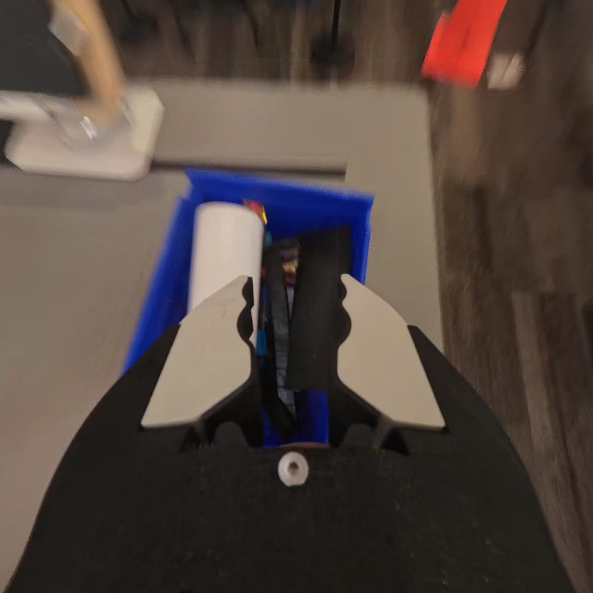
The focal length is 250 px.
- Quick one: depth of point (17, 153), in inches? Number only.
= 16.2
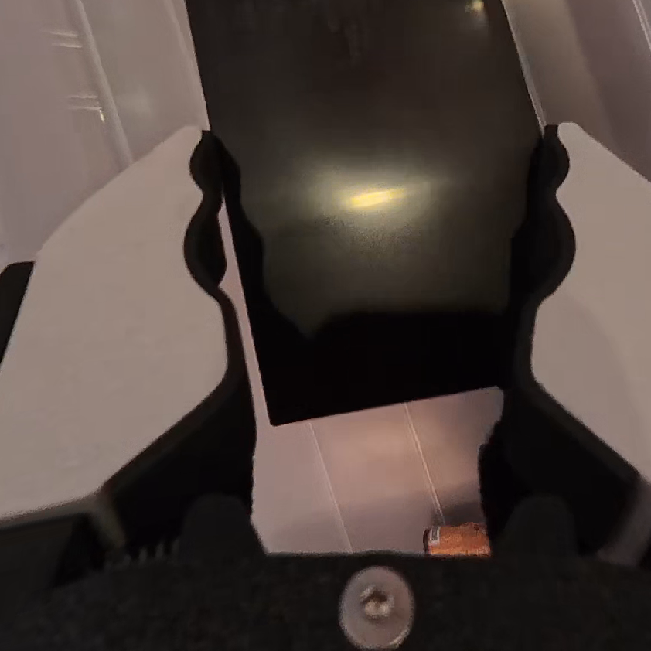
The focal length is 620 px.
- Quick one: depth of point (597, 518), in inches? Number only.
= 2.8
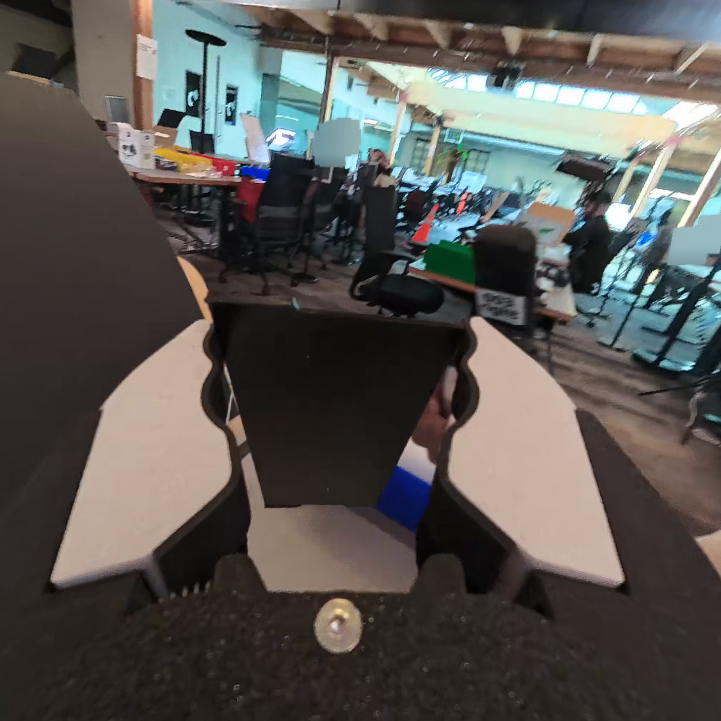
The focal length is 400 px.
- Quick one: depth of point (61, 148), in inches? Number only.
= 15.7
